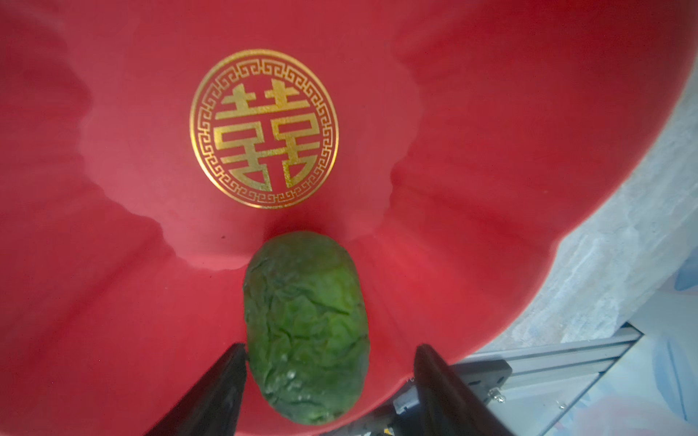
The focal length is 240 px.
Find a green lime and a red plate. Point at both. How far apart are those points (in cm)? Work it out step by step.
Green lime: pixel (305, 325), depth ≈ 8.8 cm
Red plate: pixel (112, 264), depth ≈ 10.6 cm
Offset across the image ≈ 8.7 cm
Depth offset = 10.6 - 8.8 = 1.8 cm
Straight-line distance = sqrt(offset across the image^2 + depth offset^2) = sqrt(8.7^2 + 1.8^2) = 8.9 cm
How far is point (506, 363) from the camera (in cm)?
25.1
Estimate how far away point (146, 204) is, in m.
0.11
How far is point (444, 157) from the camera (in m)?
0.12
